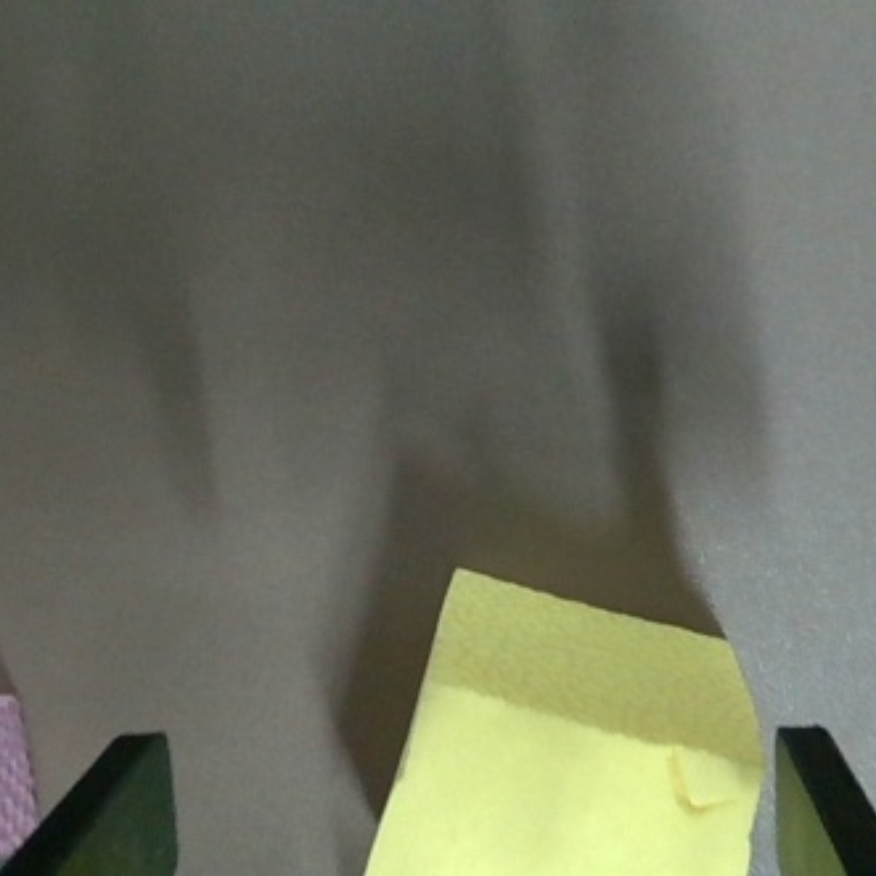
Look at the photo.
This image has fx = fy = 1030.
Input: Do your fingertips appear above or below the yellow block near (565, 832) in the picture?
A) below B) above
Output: B) above
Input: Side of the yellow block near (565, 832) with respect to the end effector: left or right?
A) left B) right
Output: B) right
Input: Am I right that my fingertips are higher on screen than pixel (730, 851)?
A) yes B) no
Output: A) yes
